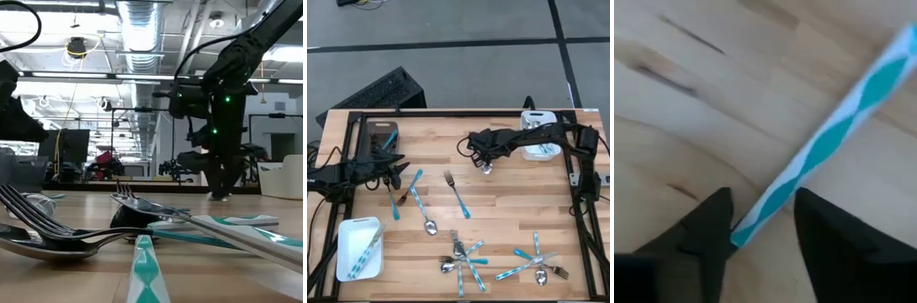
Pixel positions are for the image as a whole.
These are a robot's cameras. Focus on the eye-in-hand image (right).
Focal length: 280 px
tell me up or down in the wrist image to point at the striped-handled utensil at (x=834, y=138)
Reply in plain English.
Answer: As shown by the wrist cam, the gripper reaches the striped-handled utensil at (x=834, y=138) in aim by moving up.
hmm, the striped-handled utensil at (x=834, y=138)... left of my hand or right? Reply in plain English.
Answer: To center on the striped-handled utensil at (x=834, y=138), the arm must translate right.
